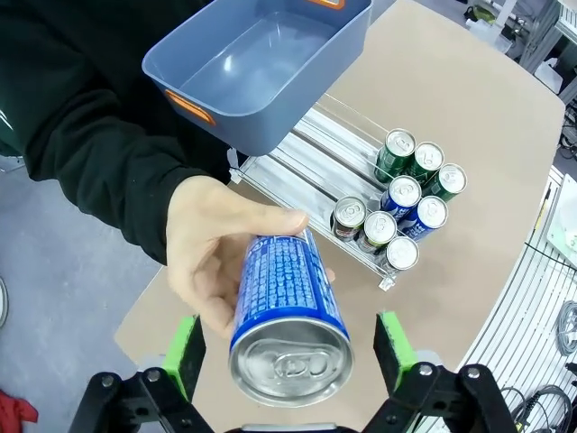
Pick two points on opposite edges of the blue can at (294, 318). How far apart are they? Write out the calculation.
Physical size ≈ 4.3 cm
Edge pixels: (234, 329), (338, 311)
Size in pixels = √((338 − 234)² + (329 − 311)²) = 106 px
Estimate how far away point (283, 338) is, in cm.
11.9
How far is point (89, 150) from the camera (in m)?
0.306
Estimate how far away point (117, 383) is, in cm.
8.4
